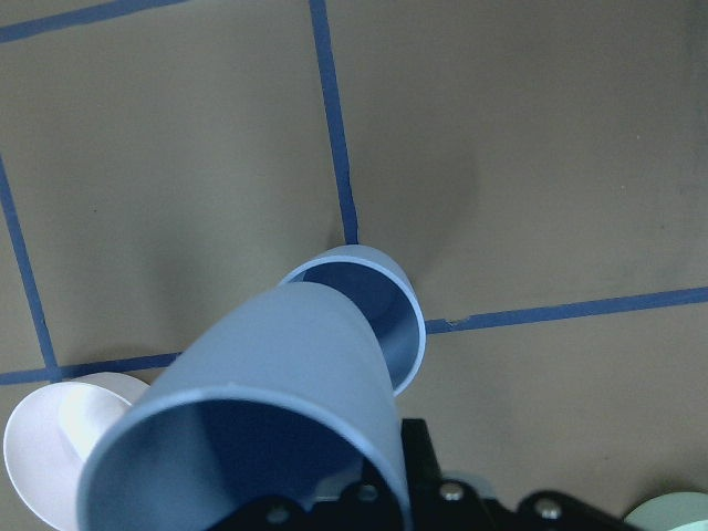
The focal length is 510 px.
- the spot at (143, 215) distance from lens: 0.348 m
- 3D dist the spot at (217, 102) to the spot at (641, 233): 0.280 m
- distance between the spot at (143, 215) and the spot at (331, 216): 0.129 m
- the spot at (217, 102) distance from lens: 0.328 m
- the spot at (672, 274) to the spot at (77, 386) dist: 0.390 m
